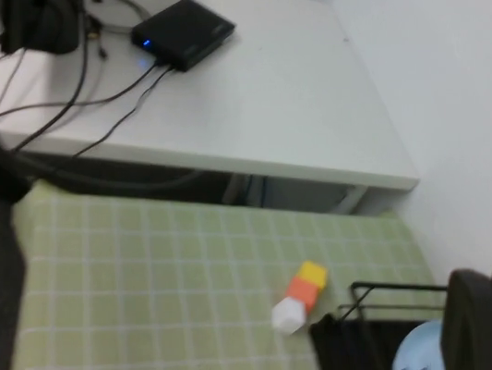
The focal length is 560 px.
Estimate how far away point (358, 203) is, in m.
1.129
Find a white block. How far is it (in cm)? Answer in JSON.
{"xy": [288, 312], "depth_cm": 70.7}
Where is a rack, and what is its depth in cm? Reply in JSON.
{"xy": [352, 339], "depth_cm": 70.8}
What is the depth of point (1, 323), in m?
1.430
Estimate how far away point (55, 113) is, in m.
0.804
